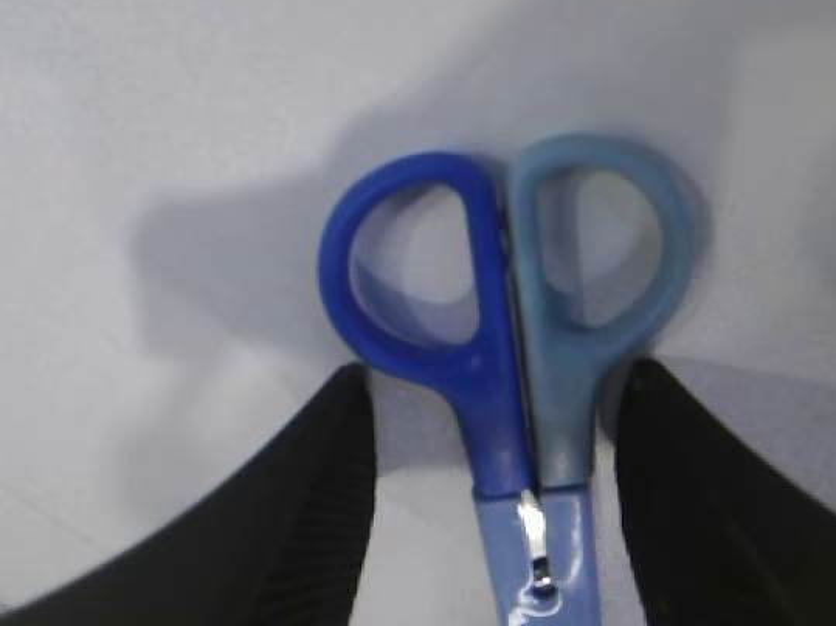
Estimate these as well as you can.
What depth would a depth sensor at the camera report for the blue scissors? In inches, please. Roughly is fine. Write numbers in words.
five inches
